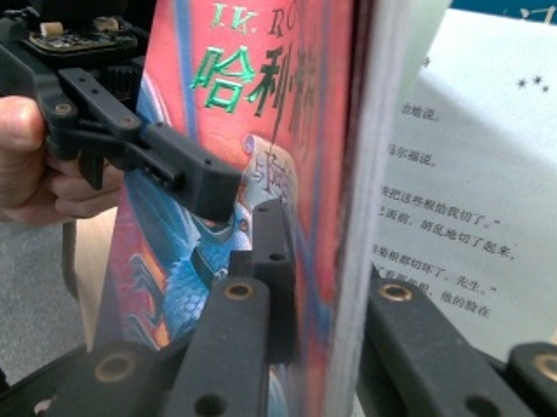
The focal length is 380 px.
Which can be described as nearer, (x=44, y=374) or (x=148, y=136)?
(x=148, y=136)

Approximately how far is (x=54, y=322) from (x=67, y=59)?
131.1 centimetres

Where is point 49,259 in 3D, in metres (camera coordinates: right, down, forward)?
(-0.896, 0.201, 1.432)

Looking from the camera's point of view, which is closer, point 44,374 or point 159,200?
point 159,200

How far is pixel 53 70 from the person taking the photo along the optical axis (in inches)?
6.08

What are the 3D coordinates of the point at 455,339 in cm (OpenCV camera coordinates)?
(2.7, 2.0, 6.0)

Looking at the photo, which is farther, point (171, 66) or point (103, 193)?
point (103, 193)

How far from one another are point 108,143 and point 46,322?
1343mm

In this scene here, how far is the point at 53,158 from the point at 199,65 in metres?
0.092

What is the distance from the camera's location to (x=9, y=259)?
147.6 centimetres

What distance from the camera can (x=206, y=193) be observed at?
0.136 meters

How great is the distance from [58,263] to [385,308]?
5.272 ft

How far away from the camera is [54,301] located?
4.175 ft

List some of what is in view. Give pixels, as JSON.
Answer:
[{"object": "printed page", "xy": [493, 200]}]

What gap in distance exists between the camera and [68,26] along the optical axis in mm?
165

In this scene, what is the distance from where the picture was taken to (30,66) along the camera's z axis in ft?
0.485

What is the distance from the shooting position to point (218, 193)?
0.453ft

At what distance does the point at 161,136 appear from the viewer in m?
0.140
